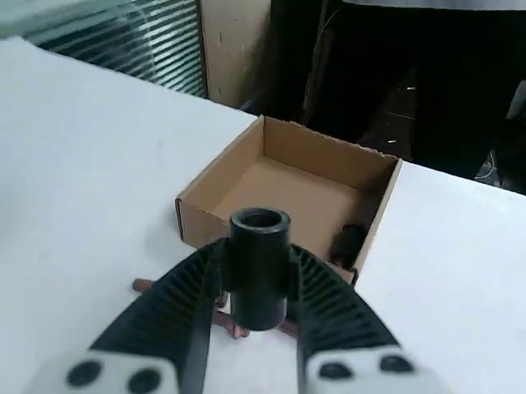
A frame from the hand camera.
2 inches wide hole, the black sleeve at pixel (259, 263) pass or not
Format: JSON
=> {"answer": true}
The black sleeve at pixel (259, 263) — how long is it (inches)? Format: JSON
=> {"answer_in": 1.8}
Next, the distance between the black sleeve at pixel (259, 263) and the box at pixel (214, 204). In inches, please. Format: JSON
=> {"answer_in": 9.4}
